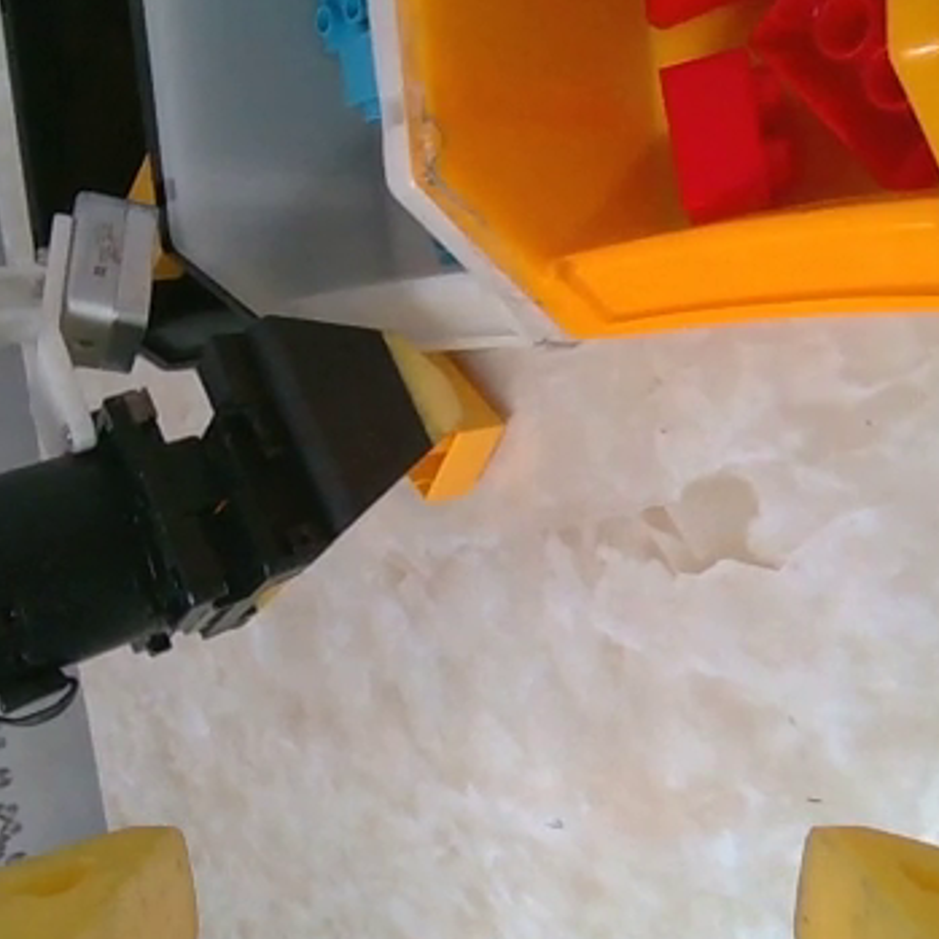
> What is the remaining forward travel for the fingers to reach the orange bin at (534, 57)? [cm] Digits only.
19.4
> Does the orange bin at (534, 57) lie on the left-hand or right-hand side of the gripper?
right
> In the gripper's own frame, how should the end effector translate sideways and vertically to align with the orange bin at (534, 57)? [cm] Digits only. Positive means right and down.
1.0, -5.4
